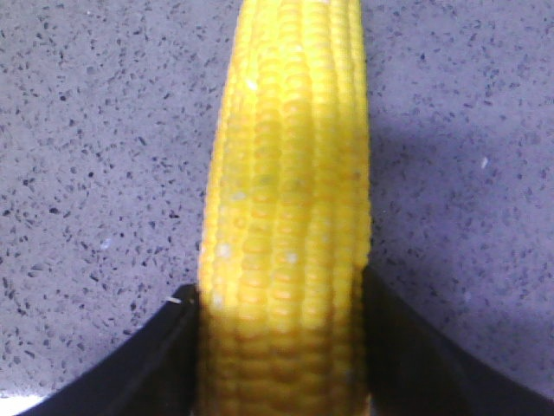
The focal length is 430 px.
Distance of the point at (438, 38) from camera < 10in? Answer yes or no.
=> Yes
distance camera the point at (202, 165)
Reply in plain English.
=> Along the camera's viewing axis, the point at (202, 165) is 6.2in out.
Is the point at (535, 367) nearer than 2in to the camera or not? Answer yes or no.
=> No
I'd like to know the distance between the point at (446, 303) and the point at (440, 325). Reply in plain English.
=> In the real scene, the point at (446, 303) and the point at (440, 325) are separated by 0.3in, point to point.
